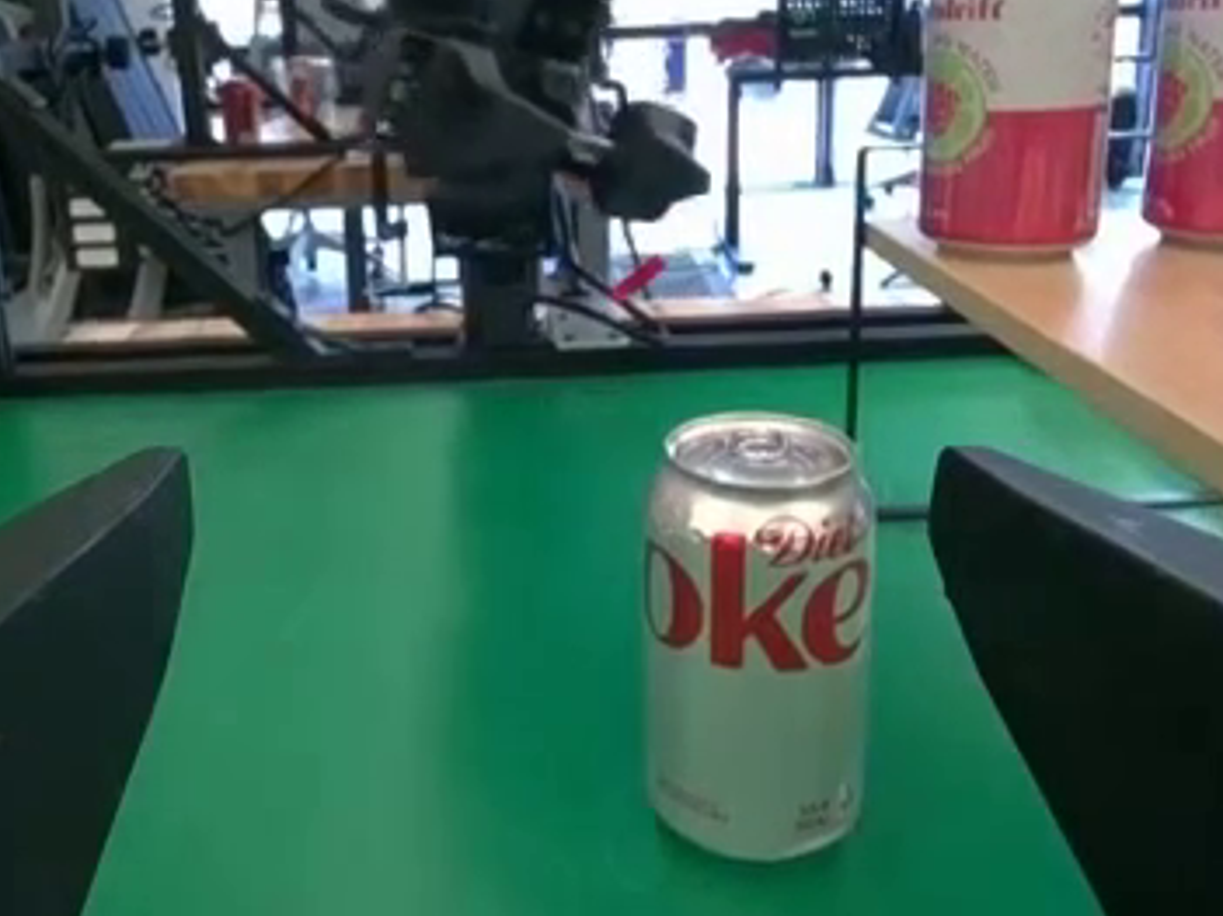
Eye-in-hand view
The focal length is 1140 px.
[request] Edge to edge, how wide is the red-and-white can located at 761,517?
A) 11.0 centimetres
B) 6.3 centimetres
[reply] B
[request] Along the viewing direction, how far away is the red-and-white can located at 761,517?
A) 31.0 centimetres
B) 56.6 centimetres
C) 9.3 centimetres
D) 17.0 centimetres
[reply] A
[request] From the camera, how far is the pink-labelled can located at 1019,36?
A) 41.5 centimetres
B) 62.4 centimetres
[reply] A
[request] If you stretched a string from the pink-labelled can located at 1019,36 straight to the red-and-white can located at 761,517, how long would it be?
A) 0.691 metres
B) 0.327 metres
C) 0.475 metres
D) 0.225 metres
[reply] D
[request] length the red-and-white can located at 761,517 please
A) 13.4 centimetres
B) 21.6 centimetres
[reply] A
